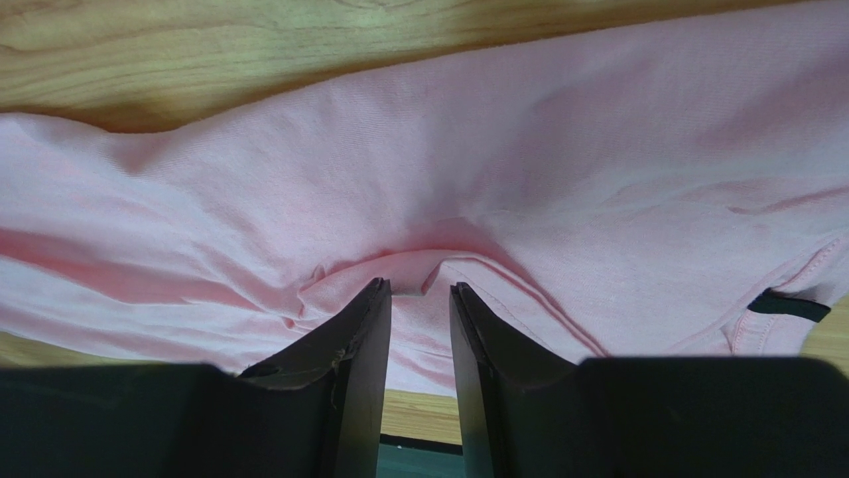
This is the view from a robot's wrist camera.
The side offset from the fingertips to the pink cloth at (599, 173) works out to 6 cm to the right.
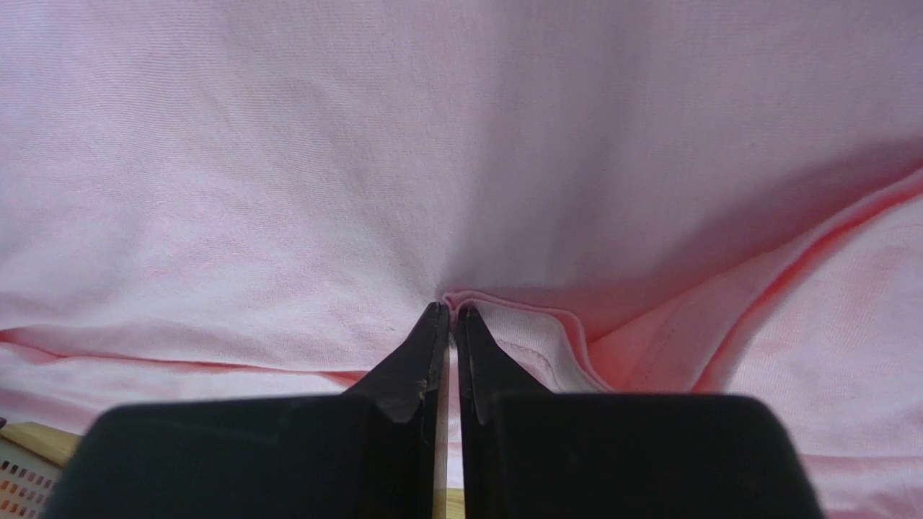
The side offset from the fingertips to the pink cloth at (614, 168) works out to 4 cm to the right.
